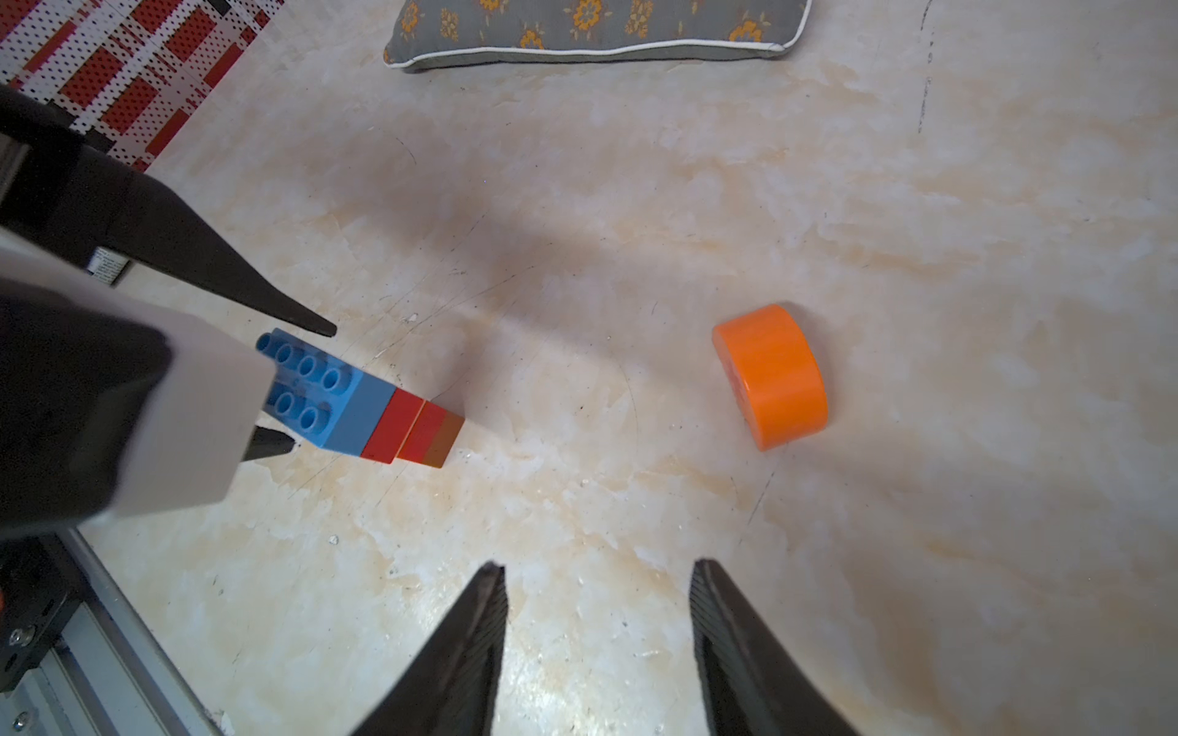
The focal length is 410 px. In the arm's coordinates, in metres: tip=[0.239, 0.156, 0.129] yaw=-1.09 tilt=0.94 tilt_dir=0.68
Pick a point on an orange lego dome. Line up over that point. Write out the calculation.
Orange lego dome: pixel (771, 375)
Where the gripper would land: (659, 585)
Gap right in the picture ≈ 0.060 m
Gap up in the picture ≈ 0.080 m
Picture right, in the arm's axes = (cos(yaw), sin(yaw)) = (cos(-1.09), sin(-1.09)) = (0.462, -0.887)
Picture up, in the arm's axes = (-sin(yaw), cos(yaw)) = (0.887, 0.462)
Move = gap right × picture right + gap up × picture up = 0.060 × (0.462, -0.887) + 0.080 × (0.887, 0.462) = (0.099, -0.016) m
Target = tip + move = (0.239, 0.156) + (0.099, -0.016) = (0.338, 0.140) m
Distance to move = √(0.099² + (-0.016)²) = 0.100 m
Lined up already (within 0.02 m)? 0.100 ≥ 0.02, so no
